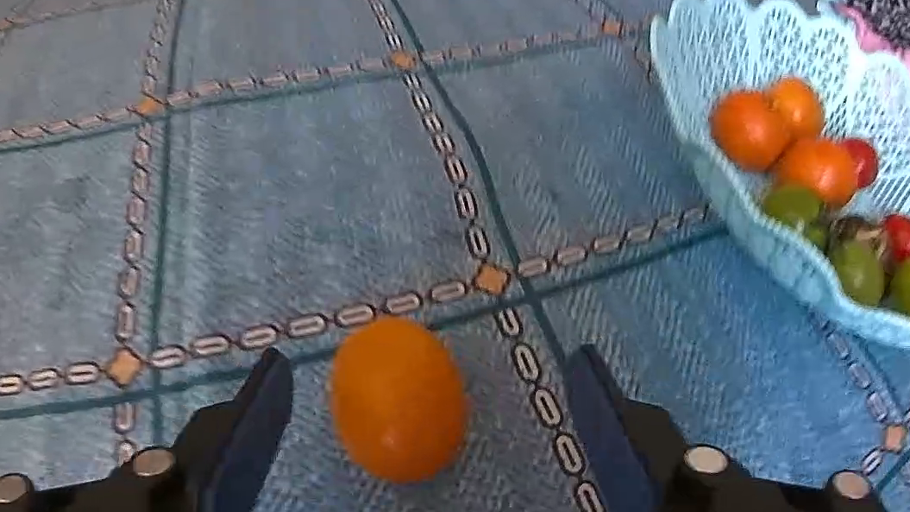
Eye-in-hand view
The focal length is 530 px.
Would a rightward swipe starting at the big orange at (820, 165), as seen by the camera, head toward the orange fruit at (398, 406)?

no

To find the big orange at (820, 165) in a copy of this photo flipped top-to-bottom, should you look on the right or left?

right

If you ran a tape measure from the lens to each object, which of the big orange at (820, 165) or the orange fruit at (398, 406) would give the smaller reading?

the orange fruit

